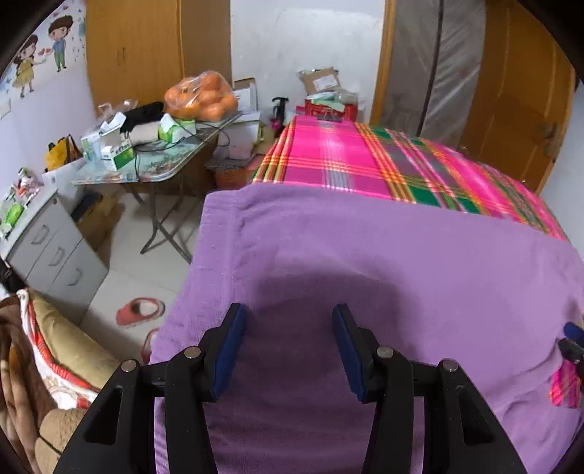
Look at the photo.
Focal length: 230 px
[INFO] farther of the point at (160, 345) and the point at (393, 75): the point at (393, 75)
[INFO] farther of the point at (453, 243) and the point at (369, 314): the point at (453, 243)
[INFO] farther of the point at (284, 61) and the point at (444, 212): the point at (284, 61)
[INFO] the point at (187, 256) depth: 967 mm
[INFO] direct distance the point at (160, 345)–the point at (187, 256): 955 mm
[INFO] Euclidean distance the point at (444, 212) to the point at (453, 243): 42 mm
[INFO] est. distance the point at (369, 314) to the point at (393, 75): 1803 mm
